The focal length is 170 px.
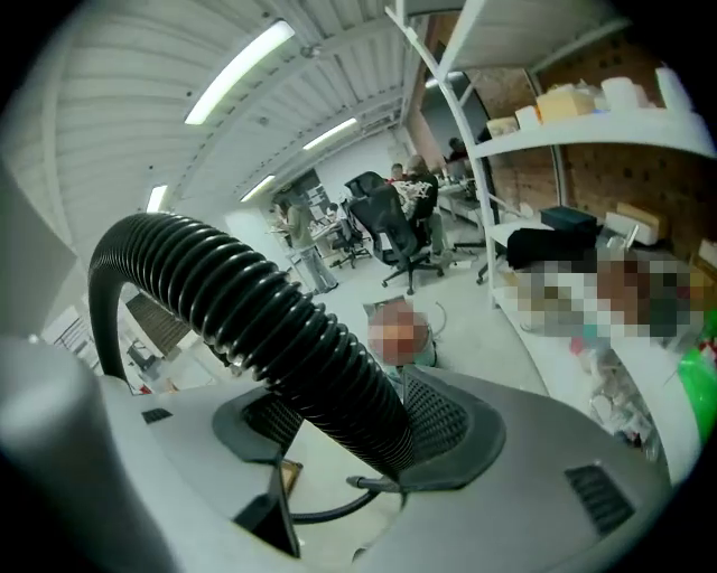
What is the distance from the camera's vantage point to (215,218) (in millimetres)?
3632

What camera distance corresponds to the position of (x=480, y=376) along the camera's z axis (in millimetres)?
749

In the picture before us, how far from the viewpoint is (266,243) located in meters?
4.76

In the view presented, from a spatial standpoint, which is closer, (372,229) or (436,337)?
(436,337)

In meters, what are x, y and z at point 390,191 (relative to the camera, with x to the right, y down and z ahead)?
(0.262, -0.691, 1.166)

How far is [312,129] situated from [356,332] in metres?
4.24

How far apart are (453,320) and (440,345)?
0.777 feet

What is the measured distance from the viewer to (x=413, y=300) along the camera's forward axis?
153.9 cm

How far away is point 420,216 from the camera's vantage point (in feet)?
4.64

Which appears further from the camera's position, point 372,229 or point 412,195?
point 372,229

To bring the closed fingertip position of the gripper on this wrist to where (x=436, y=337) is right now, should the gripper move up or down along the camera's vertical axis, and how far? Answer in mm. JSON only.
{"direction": "down", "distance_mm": 321}

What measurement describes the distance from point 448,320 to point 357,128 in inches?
190.98

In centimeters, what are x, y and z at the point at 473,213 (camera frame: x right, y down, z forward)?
(177.1, -106.9, 214.3)

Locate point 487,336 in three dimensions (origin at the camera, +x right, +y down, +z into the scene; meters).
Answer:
(0.854, 0.336, 0.907)

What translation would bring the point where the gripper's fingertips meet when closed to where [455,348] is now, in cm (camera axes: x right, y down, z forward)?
(65.2, 36.3, 85.9)

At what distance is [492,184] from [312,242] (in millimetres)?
2147

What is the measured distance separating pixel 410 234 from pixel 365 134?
4481 mm

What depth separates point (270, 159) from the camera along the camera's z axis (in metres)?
3.38

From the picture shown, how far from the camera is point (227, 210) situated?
378.4cm

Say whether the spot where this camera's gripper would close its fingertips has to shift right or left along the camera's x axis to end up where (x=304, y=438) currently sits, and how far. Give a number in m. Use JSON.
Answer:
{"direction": "left", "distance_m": 0.324}

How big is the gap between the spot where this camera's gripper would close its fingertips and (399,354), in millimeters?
720

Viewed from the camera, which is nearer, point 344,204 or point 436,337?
point 436,337

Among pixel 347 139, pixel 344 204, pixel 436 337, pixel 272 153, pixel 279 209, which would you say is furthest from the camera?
pixel 347 139

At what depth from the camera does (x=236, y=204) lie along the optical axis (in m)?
4.04

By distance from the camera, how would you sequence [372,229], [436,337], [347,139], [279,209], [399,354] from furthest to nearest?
[347,139] → [279,209] → [372,229] → [436,337] → [399,354]

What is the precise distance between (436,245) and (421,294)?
0.64 m

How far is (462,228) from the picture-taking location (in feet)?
7.77
